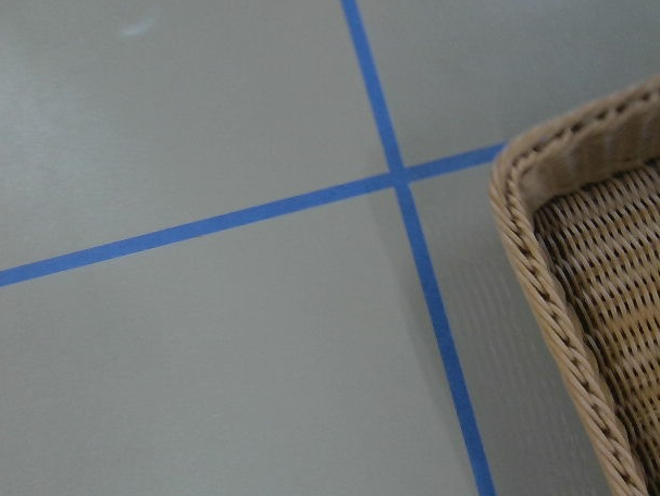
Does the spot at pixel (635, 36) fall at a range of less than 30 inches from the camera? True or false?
True
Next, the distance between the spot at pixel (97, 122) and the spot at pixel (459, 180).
10.0 inches
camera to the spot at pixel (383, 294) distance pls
13.1 inches
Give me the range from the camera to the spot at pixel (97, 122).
14.0 inches
